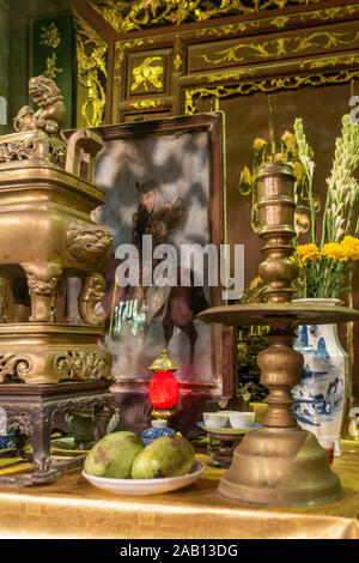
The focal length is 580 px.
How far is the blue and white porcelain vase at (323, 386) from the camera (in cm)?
134.4
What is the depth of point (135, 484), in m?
0.94
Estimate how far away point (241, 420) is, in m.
1.27
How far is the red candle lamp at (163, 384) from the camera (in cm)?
151.7
